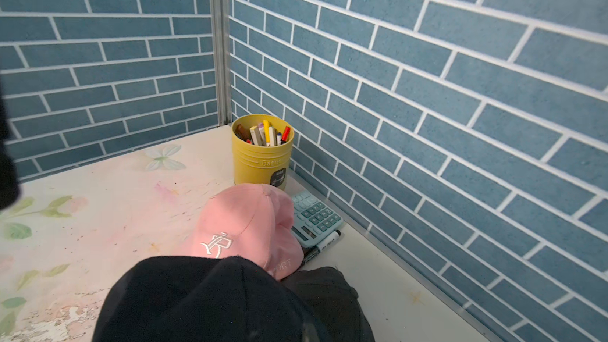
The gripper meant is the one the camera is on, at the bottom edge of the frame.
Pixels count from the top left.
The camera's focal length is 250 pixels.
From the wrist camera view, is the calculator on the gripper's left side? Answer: no
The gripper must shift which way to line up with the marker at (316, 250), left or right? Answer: right
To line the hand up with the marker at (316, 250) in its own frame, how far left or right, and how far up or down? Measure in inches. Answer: right: 1.6 in, down: 8.4 in
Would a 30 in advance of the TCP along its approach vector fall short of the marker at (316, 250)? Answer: no
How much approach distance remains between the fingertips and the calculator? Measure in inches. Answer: 14.7 in
